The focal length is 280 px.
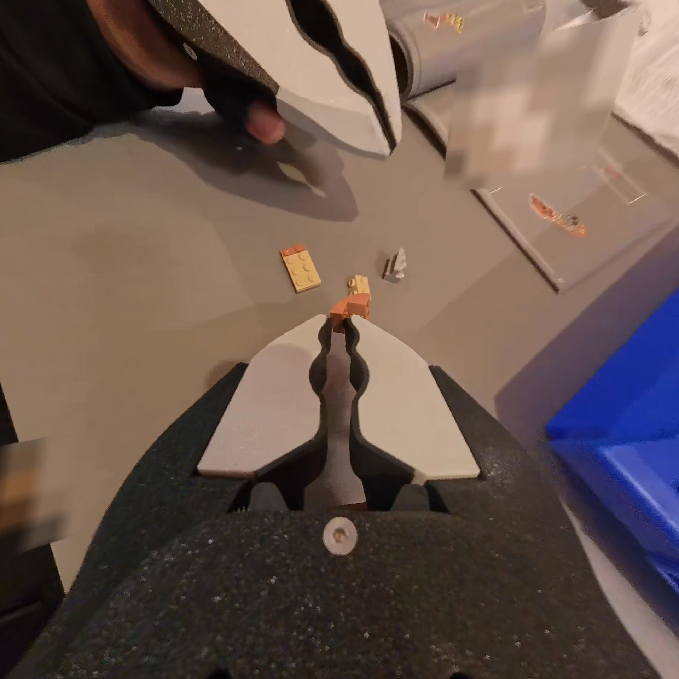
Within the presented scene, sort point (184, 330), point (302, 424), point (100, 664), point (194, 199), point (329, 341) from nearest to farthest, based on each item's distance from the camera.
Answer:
1. point (100, 664)
2. point (302, 424)
3. point (329, 341)
4. point (184, 330)
5. point (194, 199)

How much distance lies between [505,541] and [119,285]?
0.21m

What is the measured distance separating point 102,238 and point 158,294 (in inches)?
2.16

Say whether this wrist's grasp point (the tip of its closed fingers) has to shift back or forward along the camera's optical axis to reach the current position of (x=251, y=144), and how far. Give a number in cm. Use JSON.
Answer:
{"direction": "forward", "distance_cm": 6.5}

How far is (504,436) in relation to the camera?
73 millimetres

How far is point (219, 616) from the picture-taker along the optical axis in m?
0.04

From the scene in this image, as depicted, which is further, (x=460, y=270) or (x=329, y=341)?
(x=460, y=270)

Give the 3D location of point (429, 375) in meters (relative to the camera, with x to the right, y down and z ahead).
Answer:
(0.029, 0.012, 0.092)

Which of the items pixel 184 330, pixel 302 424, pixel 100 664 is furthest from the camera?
pixel 184 330

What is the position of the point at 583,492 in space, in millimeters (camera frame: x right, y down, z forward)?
(138, 87, 162)

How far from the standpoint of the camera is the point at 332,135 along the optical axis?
0.432 ft

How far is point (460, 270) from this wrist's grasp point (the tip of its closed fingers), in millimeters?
105

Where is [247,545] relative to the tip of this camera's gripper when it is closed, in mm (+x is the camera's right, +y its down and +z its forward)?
(-15, 44, -96)

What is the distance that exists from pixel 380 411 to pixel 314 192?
177 mm

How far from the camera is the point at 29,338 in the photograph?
16.0cm

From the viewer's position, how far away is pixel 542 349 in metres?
0.18

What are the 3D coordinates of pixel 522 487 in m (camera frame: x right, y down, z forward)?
(0.039, 0.032, 0.062)

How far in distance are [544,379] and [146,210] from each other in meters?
0.28

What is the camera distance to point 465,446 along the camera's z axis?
0.229 ft

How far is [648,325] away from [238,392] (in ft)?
0.83

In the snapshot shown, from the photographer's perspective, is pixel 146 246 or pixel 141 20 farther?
pixel 146 246

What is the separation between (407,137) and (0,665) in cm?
35.2

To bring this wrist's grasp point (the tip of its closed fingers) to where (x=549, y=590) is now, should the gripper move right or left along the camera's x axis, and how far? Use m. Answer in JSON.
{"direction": "right", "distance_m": 0.033}

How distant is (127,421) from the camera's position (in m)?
0.15

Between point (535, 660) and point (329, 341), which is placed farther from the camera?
point (329, 341)

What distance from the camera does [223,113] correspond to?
144 mm

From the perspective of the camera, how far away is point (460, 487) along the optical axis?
6.2 cm
